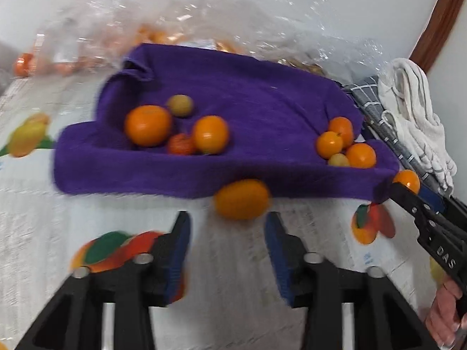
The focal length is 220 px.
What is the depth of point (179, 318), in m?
0.11
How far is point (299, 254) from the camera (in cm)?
8.0
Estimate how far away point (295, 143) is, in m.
0.24
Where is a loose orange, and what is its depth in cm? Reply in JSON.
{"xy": [242, 198], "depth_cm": 15.3}
